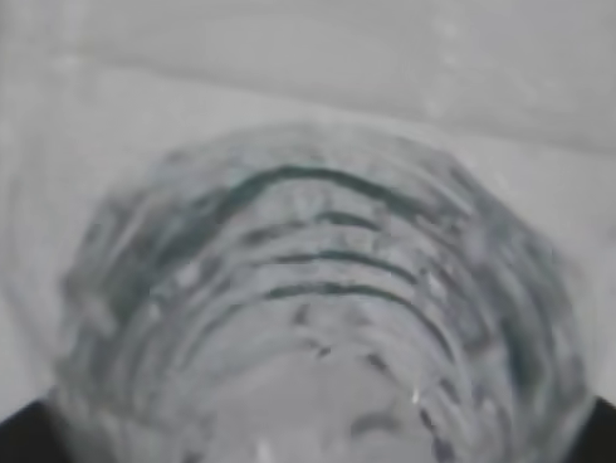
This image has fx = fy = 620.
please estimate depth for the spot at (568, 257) Around 35.8 cm
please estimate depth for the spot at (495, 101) Around 45.1 cm
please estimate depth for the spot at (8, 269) Around 34.2 cm
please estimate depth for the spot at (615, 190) Around 41.0 cm
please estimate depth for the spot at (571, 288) Around 34.0 cm
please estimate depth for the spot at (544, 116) Around 44.9 cm
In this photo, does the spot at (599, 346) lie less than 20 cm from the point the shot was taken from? No
